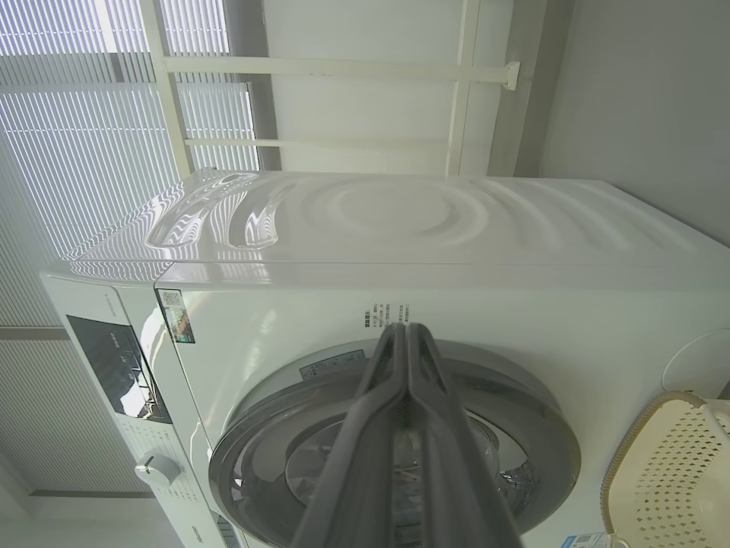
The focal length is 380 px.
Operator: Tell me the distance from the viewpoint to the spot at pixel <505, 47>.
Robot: 1171 mm
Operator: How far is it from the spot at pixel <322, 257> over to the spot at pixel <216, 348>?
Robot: 156 mm
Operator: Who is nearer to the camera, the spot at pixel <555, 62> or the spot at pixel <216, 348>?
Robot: the spot at pixel <216, 348>
